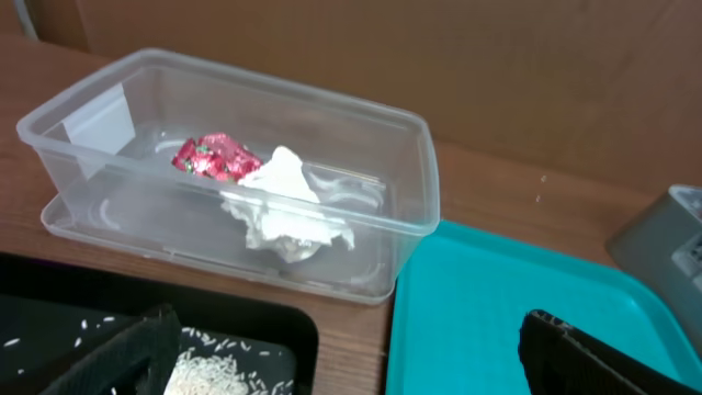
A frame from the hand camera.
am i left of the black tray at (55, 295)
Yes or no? no
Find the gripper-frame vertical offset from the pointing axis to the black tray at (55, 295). down 4.1 in
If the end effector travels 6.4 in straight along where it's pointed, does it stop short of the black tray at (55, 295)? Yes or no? no
